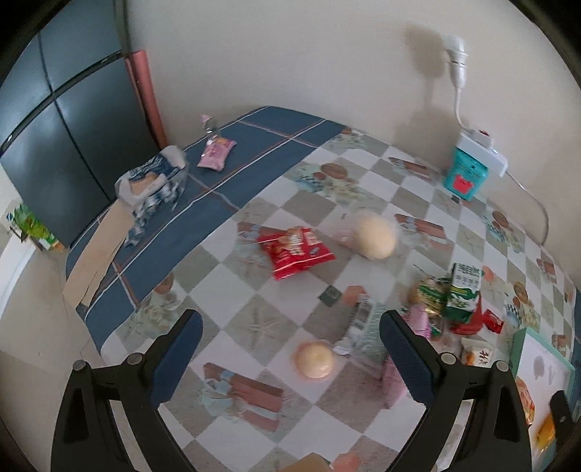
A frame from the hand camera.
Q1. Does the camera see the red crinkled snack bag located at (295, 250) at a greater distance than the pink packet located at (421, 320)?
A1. yes

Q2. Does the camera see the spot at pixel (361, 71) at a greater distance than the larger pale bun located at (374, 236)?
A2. yes

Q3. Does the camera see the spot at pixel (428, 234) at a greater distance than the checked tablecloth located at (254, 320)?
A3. yes

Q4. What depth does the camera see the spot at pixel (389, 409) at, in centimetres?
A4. 18.0 centimetres

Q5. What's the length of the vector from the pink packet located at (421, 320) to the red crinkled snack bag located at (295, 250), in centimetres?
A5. 15.2 centimetres

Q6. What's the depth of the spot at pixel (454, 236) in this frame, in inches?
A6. 11.9 inches

